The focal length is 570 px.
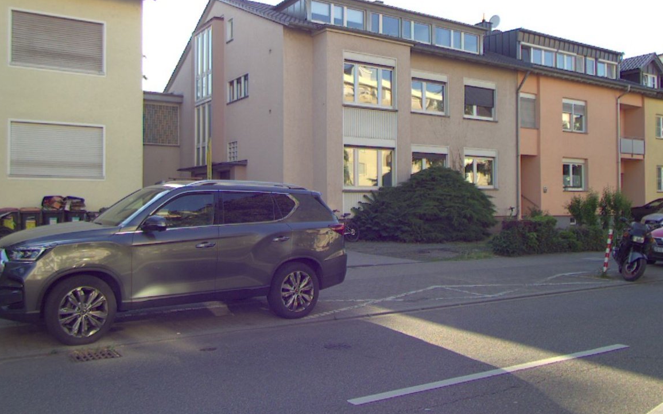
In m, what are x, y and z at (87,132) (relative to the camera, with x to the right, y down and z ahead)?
(-7.61, -2.23, 16.95)

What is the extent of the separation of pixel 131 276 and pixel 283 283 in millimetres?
2125

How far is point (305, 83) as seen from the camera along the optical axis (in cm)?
2145

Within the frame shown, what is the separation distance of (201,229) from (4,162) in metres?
11.6

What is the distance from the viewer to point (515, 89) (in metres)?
28.7

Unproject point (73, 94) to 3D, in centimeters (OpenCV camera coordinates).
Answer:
(-790, -329, 1657)

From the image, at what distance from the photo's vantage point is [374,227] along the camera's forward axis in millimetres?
21216

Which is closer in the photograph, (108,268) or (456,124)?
(108,268)

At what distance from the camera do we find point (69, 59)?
16600 mm

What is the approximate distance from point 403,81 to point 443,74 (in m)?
3.56

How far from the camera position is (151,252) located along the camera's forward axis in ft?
21.4

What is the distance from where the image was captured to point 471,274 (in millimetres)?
12190

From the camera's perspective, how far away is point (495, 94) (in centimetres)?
2779

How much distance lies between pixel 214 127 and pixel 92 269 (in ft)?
63.5

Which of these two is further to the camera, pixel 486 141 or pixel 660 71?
pixel 660 71

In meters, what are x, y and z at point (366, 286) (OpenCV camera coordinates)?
(0.61, 1.38, 10.37)

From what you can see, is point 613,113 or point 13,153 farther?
point 613,113

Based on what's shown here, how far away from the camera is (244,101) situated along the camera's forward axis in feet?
76.1

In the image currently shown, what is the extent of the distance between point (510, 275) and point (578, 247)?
7.20m

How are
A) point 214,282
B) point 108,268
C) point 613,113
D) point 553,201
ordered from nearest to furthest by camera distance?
1. point 108,268
2. point 214,282
3. point 553,201
4. point 613,113

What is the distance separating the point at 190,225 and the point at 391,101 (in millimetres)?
16871

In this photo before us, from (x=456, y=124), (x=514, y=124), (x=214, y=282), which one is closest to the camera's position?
(x=214, y=282)

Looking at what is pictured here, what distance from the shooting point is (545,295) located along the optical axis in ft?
32.3
